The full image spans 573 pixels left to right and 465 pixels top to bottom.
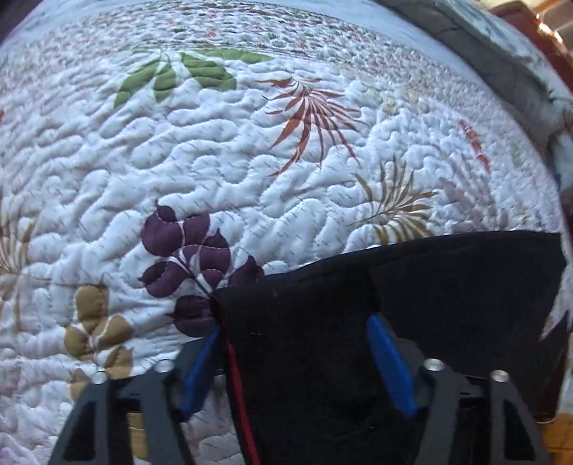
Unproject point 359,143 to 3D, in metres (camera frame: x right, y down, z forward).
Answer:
(0.057, -0.071, 0.180)

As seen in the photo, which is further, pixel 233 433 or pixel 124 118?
pixel 124 118

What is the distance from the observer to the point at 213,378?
0.085 meters

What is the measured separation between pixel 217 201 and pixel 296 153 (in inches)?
2.48

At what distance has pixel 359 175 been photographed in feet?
0.553

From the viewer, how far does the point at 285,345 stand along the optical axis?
107mm

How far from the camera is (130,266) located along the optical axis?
10.2 cm

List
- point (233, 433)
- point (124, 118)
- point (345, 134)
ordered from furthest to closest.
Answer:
point (345, 134)
point (124, 118)
point (233, 433)

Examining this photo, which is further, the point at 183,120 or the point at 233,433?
the point at 183,120

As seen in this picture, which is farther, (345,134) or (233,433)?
(345,134)

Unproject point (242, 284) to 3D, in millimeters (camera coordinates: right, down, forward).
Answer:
(-22, 26, 121)

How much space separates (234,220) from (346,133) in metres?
0.116

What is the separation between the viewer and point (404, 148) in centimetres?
19.7

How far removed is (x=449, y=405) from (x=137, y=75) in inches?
10.07

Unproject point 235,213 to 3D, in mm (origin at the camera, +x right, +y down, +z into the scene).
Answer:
(-28, -11, 131)

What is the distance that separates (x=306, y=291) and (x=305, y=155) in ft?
0.300

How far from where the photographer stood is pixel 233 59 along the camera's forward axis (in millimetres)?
173

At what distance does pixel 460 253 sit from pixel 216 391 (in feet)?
0.675

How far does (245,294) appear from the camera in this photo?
0.359ft

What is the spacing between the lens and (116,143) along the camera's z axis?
117 millimetres

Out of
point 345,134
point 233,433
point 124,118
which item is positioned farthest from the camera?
point 345,134

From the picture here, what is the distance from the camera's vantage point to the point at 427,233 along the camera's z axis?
174 millimetres

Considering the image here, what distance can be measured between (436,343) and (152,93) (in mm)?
270
